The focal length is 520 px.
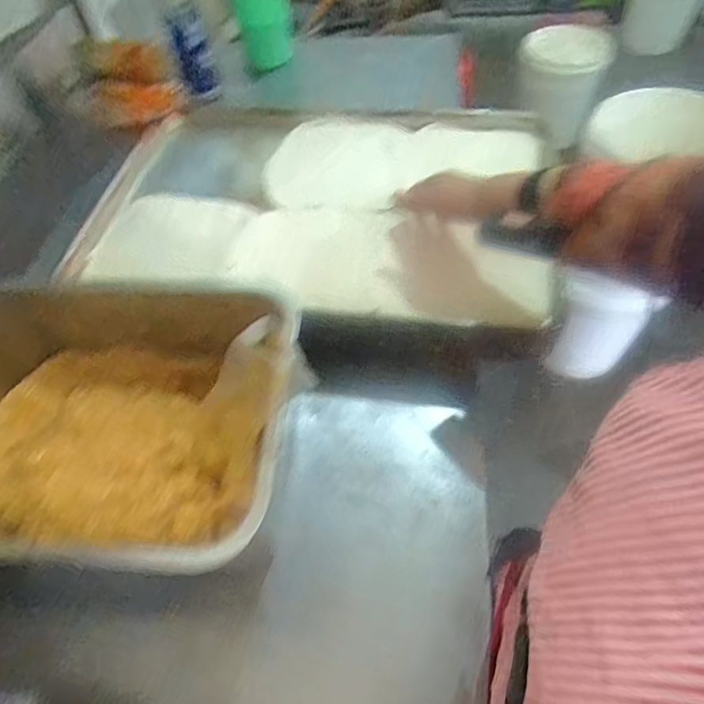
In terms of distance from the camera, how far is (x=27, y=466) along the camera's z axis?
466mm

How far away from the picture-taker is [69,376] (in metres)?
0.566

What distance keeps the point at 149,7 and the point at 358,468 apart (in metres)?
0.982

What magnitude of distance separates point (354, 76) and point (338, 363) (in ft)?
3.441

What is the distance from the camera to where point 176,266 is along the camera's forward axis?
68.0 cm

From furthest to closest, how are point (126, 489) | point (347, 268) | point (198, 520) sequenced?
point (347, 268) → point (126, 489) → point (198, 520)

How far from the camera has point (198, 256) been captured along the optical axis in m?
0.671

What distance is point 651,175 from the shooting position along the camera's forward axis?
39.3 cm

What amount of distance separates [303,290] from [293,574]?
1.085 feet

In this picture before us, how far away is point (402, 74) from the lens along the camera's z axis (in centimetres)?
128.9

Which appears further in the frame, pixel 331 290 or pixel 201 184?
pixel 201 184

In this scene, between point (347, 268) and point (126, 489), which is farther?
point (347, 268)

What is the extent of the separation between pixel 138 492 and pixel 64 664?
160mm

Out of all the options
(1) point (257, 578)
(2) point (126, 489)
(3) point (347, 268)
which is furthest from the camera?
(3) point (347, 268)

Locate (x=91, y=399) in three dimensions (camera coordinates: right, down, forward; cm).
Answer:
(-26.4, 4.8, 52.3)

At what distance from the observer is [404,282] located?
24.56 inches

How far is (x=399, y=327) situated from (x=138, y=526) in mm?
311

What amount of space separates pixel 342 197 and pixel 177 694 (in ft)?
2.242

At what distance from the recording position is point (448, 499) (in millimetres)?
529

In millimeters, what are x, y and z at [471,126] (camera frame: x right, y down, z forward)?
(174, -327, 753)

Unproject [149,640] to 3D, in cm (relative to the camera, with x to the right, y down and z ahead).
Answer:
(-18.7, 26.6, 47.8)

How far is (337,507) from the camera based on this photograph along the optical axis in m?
0.529

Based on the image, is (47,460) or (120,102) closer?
(47,460)
